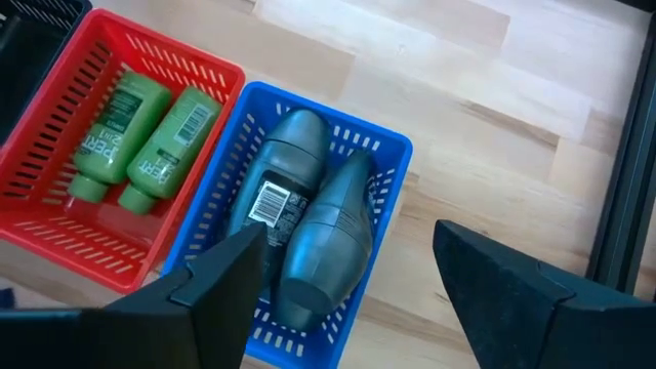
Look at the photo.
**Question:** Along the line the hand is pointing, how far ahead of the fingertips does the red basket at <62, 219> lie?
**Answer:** 11 cm

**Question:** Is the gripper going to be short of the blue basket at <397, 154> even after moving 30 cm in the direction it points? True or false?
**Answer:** false

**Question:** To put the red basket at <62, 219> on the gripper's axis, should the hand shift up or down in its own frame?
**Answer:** down

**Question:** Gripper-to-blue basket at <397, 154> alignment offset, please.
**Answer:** 3 cm right and 0 cm up

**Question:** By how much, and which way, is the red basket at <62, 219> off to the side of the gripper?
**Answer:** 20 cm left

